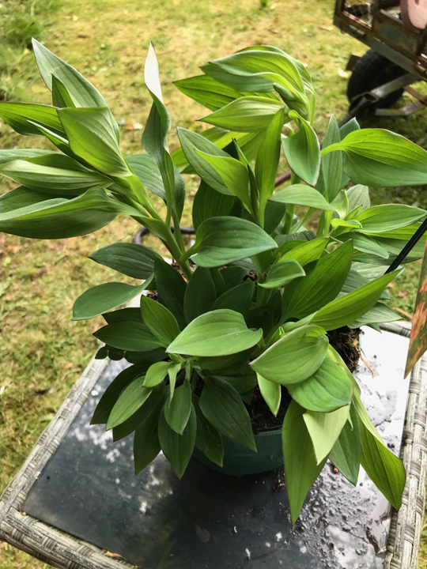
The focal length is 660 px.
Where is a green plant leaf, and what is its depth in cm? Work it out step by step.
Location: (297, 459)
Edge pixels: (292, 401), (296, 521)
Size in pixels = sqrt((296 - 292)^2 + (521 - 401)^2) = 120 px
Physical size: about 12.1 cm
Depth = focal length * physical size / size in pixels = 660 * 12.1 / 120 = 66.5 cm
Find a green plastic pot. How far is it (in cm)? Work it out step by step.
Location: (248, 457)
Edge pixels: (202, 463), (281, 448)
Size in pixels = sqrt((281 - 202)^2 + (463 - 448)^2) = 80 px
Physical size: about 10.7 cm
Depth = focal length * physical size / size in pixels = 660 * 10.7 / 80 = 88.3 cm
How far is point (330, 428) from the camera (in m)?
0.637
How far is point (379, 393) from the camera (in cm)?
102.2
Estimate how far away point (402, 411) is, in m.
1.003
